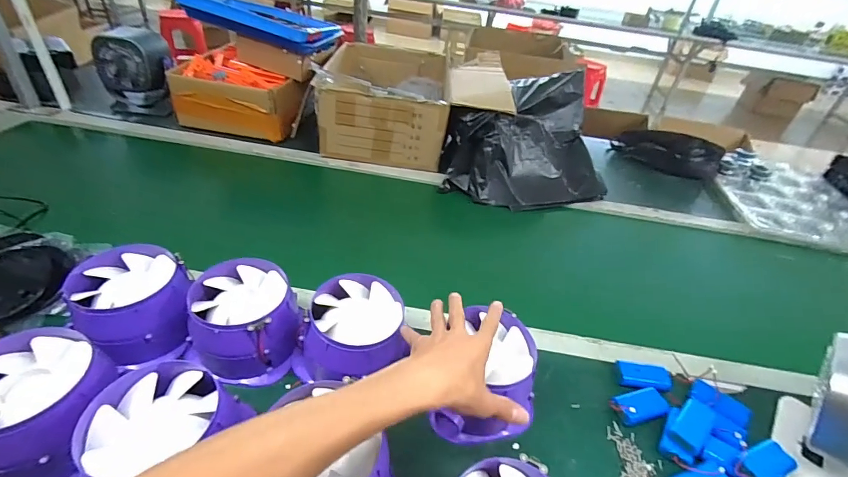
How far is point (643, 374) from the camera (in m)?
0.55
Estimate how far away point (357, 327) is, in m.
0.47
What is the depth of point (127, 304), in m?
0.47
